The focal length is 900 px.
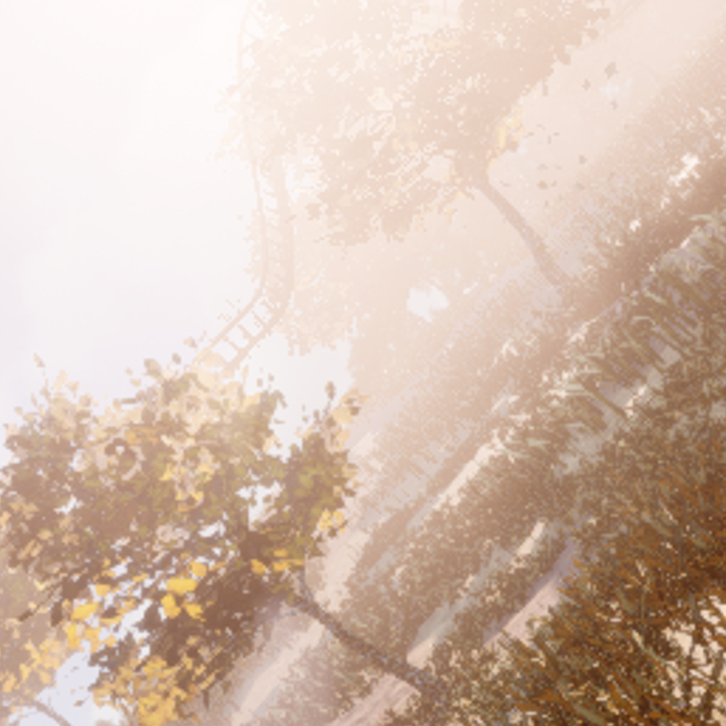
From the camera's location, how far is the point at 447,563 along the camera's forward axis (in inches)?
776

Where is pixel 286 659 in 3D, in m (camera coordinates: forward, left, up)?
(30.86, 2.72, -10.62)

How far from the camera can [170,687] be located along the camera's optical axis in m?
11.8

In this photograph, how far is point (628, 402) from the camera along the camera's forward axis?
54.7 ft

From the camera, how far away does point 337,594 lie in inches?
1254

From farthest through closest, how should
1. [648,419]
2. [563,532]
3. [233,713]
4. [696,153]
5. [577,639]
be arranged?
[696,153], [233,713], [563,532], [648,419], [577,639]

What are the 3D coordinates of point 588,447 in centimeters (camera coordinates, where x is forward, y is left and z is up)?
(1674, -396, -164)

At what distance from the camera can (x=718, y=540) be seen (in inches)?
247

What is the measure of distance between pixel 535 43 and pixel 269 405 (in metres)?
20.2

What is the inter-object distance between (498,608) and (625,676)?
8.72 m

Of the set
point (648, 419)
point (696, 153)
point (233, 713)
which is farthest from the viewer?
point (696, 153)

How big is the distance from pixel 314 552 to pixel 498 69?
21.7 meters

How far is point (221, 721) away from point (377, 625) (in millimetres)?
12122

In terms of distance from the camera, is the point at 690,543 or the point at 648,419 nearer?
the point at 690,543

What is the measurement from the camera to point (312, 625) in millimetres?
31544

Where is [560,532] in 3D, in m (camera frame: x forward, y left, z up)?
(13.00, -2.75, -2.47)

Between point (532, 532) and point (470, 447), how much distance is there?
14576 millimetres

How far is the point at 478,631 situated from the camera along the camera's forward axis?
46.7ft

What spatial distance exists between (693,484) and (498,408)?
24.1 metres

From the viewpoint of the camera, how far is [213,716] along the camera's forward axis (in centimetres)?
3106

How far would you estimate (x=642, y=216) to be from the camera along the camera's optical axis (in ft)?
115

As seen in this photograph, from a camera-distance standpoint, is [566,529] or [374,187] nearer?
[566,529]
